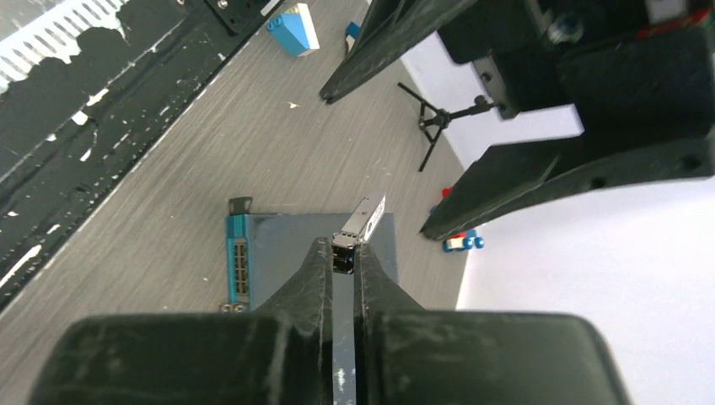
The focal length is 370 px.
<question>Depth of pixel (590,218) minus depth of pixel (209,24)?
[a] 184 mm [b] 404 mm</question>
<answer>b</answer>
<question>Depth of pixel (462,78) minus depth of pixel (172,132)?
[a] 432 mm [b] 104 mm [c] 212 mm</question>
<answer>a</answer>
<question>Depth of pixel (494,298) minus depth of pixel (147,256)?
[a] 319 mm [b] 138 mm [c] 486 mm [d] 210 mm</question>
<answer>c</answer>
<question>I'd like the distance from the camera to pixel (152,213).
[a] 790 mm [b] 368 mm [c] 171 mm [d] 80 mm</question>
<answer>b</answer>
